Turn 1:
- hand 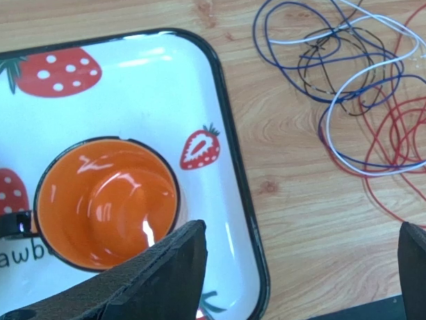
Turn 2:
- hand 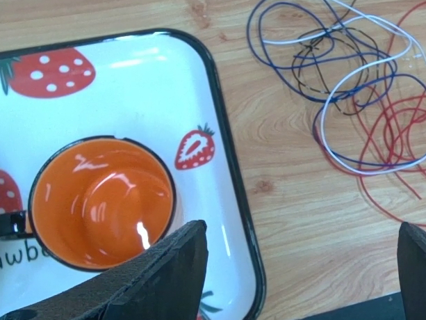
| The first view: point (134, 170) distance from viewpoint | 37.9 cm. |
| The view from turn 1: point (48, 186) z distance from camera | 31.1 cm. |
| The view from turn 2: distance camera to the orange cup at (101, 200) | 36.8 cm. |
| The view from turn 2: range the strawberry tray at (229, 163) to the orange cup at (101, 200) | 10.4 cm. |
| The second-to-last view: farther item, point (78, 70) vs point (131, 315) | Point (78, 70). |
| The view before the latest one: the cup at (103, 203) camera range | 37.3 cm. |
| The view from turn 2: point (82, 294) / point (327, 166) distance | 32.8 cm. |
